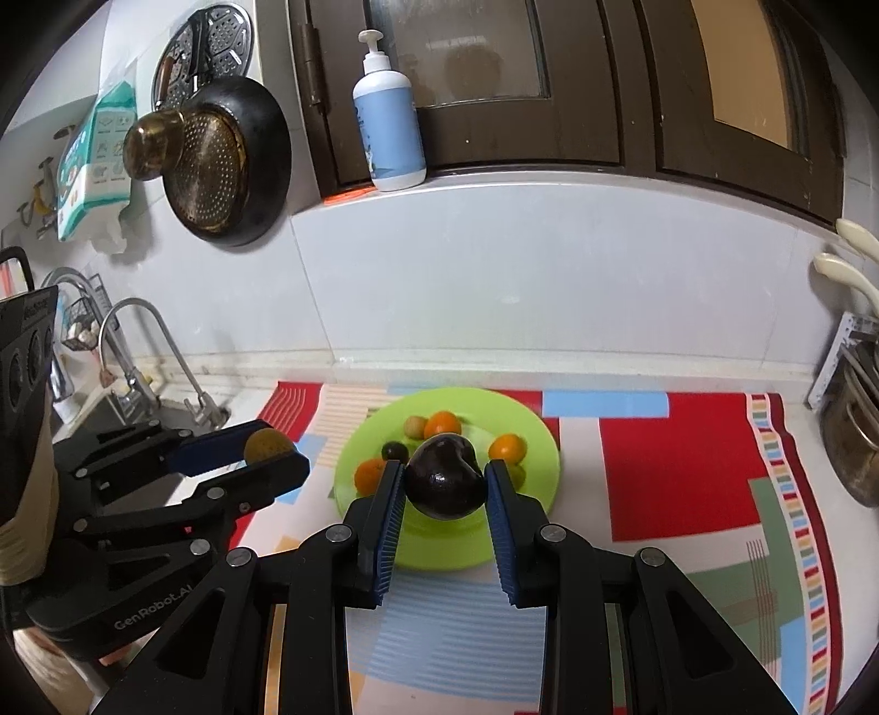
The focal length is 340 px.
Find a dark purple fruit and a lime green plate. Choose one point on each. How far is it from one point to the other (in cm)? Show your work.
Dark purple fruit: at (446, 476), depth ~ 10.4 cm
Lime green plate: at (539, 440), depth ~ 32.1 cm
Gap in the image plane ~ 9.7 cm
Depth gap = 32.1 - 10.4 = 21.7 cm
Distance = sqrt(gap in the image plane**2 + depth gap**2) = sqrt(9.7**2 + 21.7**2) = 23.8 cm
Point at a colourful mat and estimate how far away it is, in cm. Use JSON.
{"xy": [682, 468], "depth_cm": 27.5}
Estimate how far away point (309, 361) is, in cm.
45.0
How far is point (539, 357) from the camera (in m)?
0.375
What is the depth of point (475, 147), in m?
0.303
